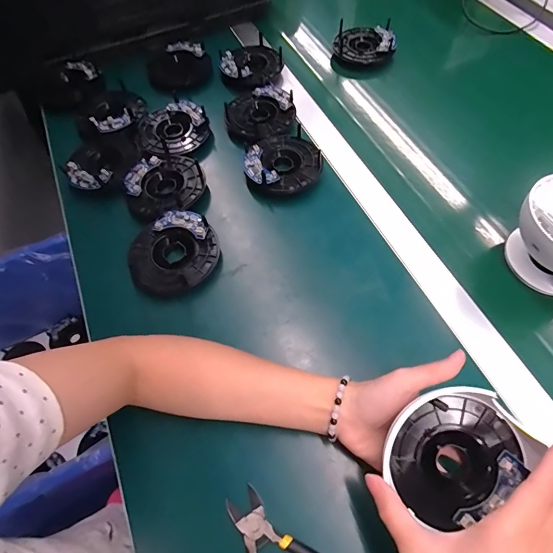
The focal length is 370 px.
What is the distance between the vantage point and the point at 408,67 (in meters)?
0.86

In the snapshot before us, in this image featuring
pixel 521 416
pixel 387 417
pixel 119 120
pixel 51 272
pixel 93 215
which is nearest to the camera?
pixel 387 417

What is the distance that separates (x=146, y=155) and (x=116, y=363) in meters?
0.29

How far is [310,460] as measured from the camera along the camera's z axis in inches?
12.89

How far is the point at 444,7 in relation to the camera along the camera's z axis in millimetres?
754

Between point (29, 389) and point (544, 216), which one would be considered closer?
point (29, 389)

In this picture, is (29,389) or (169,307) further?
(169,307)

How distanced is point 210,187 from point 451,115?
67.3 cm

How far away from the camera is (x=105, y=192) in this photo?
0.48 m

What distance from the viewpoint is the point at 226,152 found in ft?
1.74

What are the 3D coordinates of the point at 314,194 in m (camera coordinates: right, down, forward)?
(0.048, -0.102, 0.464)

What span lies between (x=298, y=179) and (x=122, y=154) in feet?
0.82

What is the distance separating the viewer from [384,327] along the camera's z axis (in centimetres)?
38.8

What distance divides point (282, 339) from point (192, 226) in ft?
0.55

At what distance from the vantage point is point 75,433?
27.0cm

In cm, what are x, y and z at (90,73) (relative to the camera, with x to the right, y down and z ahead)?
(-29.4, -32.0, 58.4)

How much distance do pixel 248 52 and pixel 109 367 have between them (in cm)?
54.3

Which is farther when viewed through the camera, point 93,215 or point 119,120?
point 119,120

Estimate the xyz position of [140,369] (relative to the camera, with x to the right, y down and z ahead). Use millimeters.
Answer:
(-113, 78, 308)

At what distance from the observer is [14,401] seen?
21.2 centimetres

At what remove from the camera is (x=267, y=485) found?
31.8cm

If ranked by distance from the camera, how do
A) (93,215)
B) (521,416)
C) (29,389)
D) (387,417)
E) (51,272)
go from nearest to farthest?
(29,389) < (387,417) < (521,416) < (93,215) < (51,272)

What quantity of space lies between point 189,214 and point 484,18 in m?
0.72
